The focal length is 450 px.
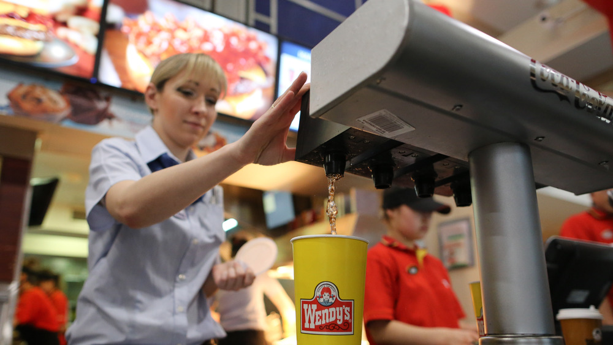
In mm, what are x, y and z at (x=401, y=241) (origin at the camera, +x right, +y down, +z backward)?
(440, 320, -2070)

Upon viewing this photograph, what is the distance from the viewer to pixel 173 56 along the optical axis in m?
1.14

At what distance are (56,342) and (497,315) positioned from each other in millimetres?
3953

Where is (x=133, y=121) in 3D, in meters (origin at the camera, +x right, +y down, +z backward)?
(-0.98, -0.29, -2.53)

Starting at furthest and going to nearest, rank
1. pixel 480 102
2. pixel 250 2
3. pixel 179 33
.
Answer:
pixel 250 2
pixel 179 33
pixel 480 102

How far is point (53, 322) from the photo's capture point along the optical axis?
3.67 metres

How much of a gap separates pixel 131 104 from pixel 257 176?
856 mm

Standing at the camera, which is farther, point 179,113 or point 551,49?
point 551,49

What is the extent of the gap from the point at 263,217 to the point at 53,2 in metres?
1.87

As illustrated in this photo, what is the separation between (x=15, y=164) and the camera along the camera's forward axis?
8.91ft

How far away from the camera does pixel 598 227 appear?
242 cm

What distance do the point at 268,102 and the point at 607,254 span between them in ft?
6.96

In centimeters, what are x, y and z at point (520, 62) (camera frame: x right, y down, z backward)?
(23, -12, -48)

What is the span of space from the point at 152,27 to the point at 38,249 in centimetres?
510

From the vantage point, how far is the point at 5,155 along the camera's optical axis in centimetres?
269

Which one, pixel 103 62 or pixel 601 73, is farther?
pixel 601 73

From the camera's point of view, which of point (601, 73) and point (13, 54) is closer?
point (13, 54)

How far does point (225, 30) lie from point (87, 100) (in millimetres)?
901

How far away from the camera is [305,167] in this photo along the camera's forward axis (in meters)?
2.40

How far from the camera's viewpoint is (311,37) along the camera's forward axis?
3355mm

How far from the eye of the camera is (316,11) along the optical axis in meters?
3.41

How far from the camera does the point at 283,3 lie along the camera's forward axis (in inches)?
130

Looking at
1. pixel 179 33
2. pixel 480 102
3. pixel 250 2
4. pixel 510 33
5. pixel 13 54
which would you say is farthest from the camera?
pixel 510 33
